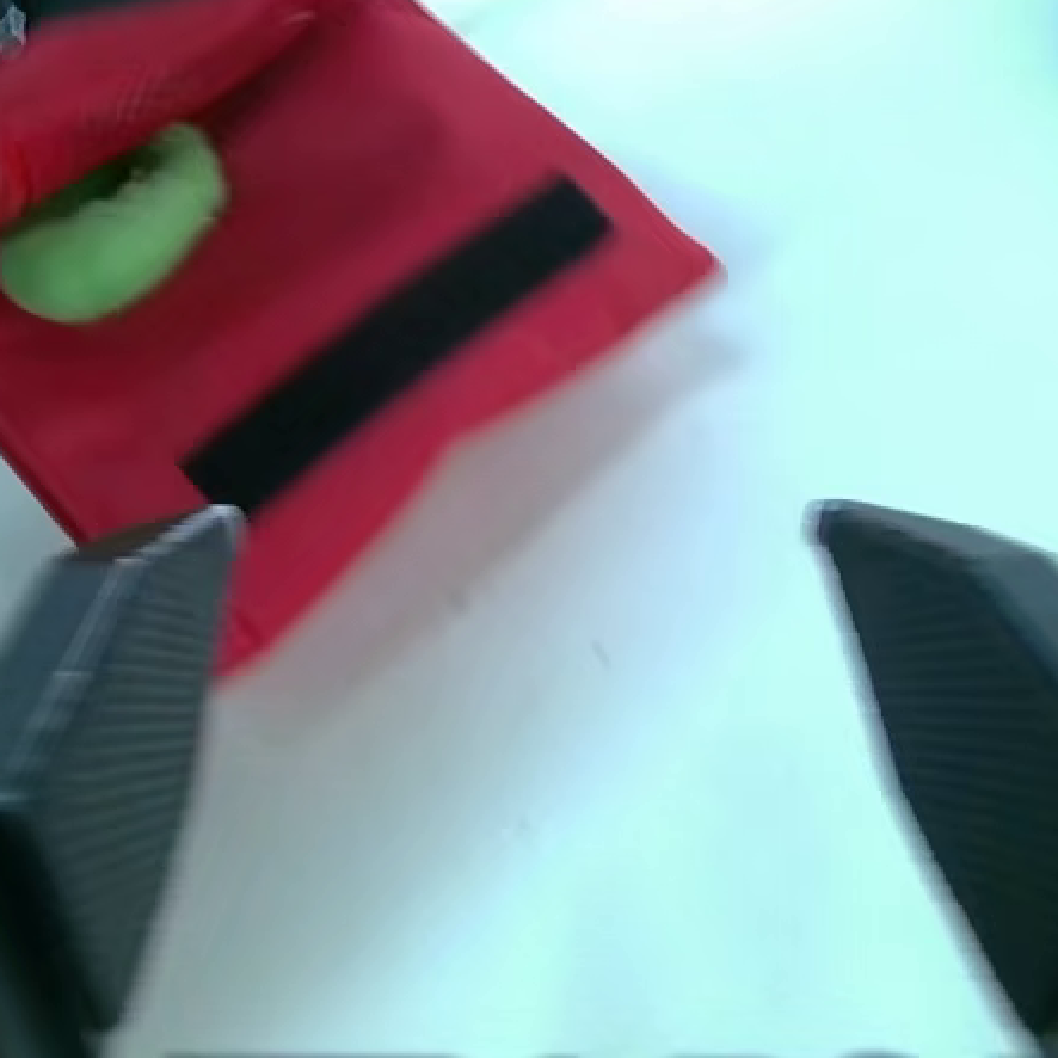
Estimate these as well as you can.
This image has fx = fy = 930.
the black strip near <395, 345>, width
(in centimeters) Around 2.1cm.
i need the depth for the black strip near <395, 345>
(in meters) Around 0.220m.
